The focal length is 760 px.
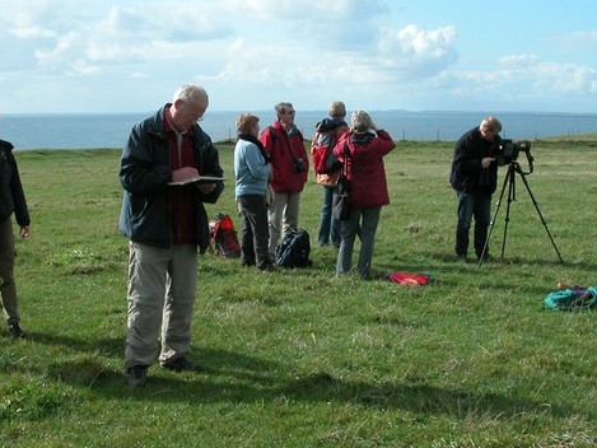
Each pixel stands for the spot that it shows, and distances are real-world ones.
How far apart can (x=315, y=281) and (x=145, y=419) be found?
501cm

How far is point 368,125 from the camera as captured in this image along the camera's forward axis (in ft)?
35.5

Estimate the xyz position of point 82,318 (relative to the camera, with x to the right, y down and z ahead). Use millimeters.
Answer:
(-2603, 1140, 9091)

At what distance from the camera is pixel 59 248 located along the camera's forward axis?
14.2m

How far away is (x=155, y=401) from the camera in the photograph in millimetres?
6357

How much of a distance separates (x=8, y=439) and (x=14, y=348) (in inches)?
95.3

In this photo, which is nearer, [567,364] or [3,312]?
[567,364]

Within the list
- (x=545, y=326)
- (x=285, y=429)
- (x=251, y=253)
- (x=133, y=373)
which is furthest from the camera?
(x=251, y=253)

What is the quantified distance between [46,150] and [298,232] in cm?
4105

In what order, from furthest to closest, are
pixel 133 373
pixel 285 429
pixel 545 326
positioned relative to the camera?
pixel 545 326 → pixel 133 373 → pixel 285 429

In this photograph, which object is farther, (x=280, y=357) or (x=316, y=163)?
(x=316, y=163)

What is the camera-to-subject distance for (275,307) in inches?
370

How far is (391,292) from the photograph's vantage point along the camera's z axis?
10.1 meters

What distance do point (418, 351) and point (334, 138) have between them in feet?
18.0

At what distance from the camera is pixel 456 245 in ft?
42.8

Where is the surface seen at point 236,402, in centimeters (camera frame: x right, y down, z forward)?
(-52, 148, 629)

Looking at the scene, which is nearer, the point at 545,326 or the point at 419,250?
the point at 545,326

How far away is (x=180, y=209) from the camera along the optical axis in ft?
22.6

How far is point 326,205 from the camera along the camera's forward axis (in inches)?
544

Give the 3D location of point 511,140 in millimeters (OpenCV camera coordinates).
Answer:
(3315, -1303, 11985)

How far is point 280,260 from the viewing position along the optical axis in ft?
39.0

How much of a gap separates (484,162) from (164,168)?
21.9 ft

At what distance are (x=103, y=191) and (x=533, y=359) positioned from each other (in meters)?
20.7
